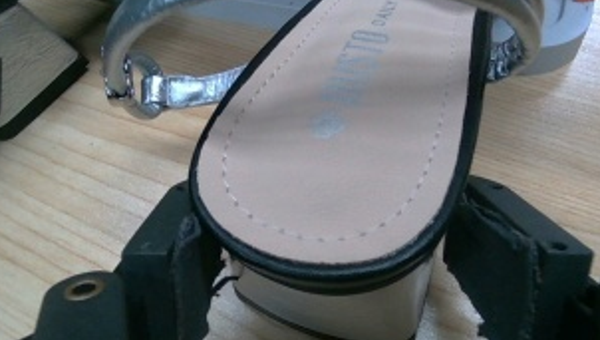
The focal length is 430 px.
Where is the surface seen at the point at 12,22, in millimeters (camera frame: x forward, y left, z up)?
(161, 107, 55)

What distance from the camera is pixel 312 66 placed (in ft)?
0.325

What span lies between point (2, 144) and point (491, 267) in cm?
18.1

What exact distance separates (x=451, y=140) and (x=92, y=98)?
0.155m

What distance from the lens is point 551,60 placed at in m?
0.152

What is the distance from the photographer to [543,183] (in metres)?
0.130

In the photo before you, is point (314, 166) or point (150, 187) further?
point (150, 187)

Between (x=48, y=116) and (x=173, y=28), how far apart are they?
6.7cm

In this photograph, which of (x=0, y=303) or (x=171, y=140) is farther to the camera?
(x=171, y=140)

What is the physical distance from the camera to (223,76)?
13.5 cm

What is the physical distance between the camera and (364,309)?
0.092m

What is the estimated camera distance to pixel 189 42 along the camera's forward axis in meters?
0.192

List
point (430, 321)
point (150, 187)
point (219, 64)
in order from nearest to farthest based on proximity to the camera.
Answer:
point (430, 321) → point (150, 187) → point (219, 64)

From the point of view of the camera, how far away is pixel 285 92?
0.088m

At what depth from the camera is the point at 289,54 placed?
92mm

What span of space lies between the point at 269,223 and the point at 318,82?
3.9 centimetres

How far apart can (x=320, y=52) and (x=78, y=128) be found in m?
0.114

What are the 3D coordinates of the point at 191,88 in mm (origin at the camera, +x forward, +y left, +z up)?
(135, 34, 25)

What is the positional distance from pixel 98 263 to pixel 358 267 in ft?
0.318

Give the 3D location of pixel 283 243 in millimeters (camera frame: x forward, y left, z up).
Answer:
(75, 3, -13)

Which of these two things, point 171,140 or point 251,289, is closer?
point 251,289

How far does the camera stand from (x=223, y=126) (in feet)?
0.269

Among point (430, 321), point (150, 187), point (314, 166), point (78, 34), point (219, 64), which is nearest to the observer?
point (314, 166)
